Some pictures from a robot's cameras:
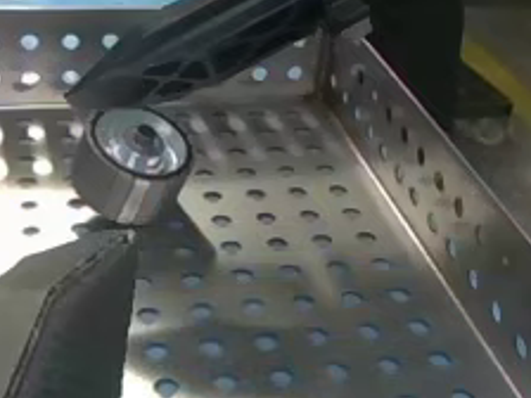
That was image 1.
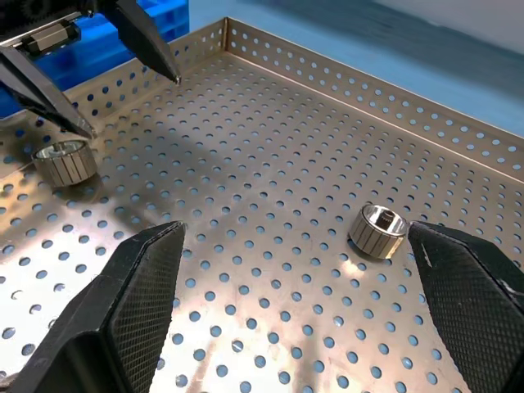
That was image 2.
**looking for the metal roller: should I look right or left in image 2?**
right

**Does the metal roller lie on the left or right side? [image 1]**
left

